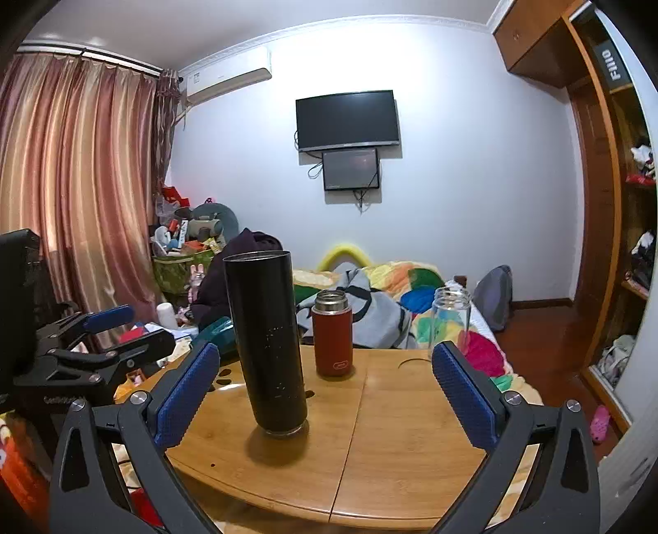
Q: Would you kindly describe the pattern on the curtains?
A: The curtains have vertical stripes in reddish and golden-beige tones.
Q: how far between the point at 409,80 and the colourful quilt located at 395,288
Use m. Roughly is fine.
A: approx. 1.63m
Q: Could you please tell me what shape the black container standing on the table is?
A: It is a tall, slim cylinder that narrows slightly towards its base.
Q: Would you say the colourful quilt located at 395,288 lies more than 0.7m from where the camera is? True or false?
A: true
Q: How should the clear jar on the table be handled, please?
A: Please grip it gently but securely around its body and keep it upright, as it looks like glass and could break.
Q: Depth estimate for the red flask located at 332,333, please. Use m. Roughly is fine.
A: approx. 0.36m
